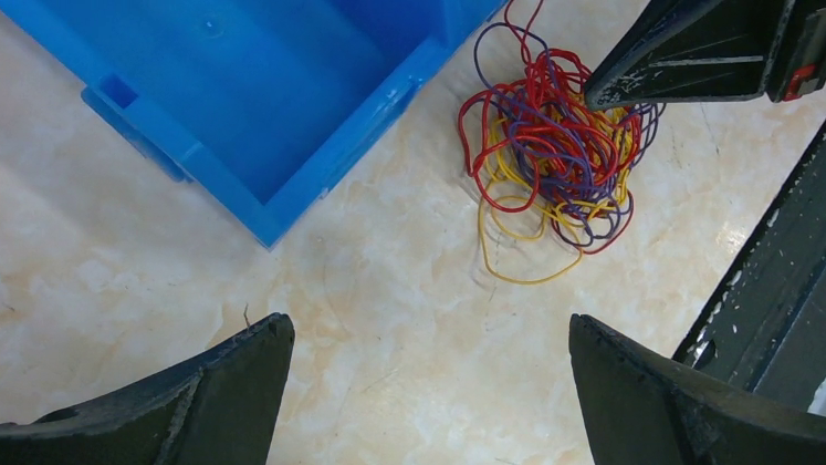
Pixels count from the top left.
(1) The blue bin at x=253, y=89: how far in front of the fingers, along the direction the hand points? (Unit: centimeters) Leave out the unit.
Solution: 17.4
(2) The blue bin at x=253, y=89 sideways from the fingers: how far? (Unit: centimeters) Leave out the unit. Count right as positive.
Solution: -10.2
